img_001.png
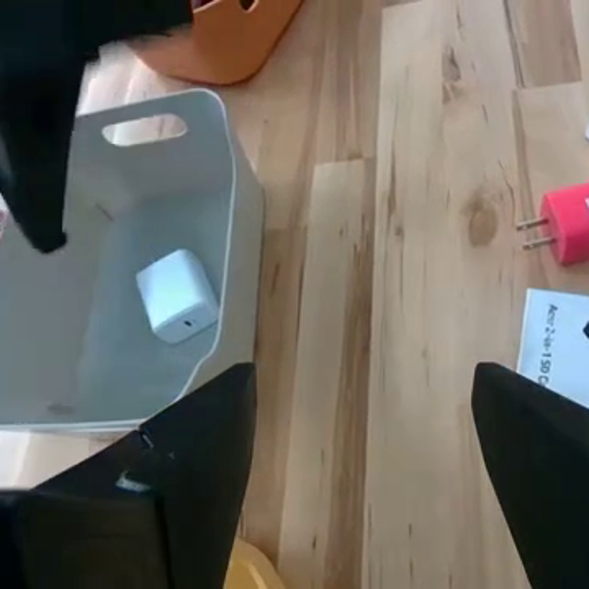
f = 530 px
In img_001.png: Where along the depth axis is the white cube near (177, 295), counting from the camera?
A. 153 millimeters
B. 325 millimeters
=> B
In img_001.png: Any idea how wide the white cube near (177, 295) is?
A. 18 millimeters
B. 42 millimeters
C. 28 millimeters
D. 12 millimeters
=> B
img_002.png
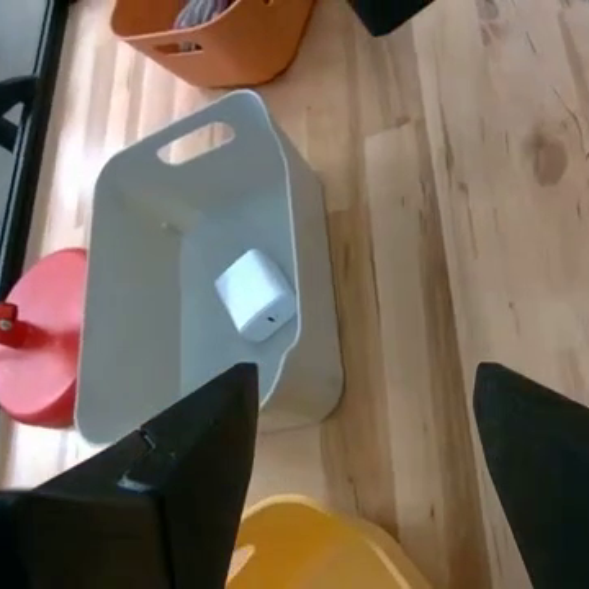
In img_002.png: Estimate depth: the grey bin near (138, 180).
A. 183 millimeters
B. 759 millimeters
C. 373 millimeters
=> C
